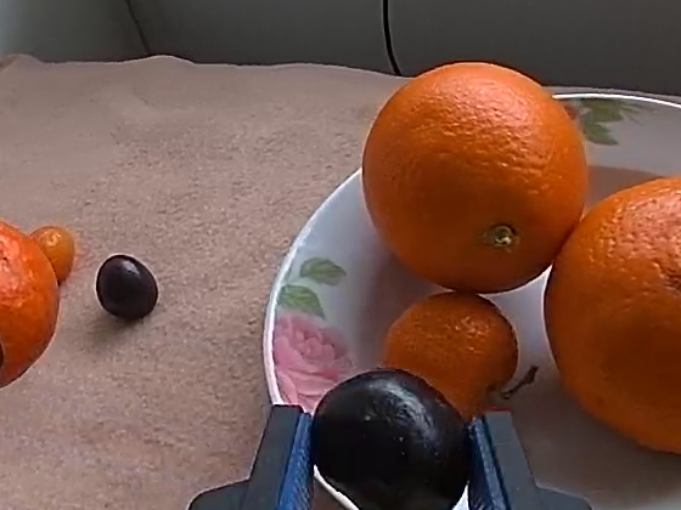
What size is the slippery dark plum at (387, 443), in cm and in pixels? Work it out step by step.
True size ≈ 2.7 cm
Endpoints: (331, 389), (454, 507)
Size in the image = sqrt((454 - 331)^2 + (507 - 389)^2) = 170 px
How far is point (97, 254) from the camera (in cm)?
31.2
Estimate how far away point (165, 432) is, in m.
0.235
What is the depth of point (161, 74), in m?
0.418
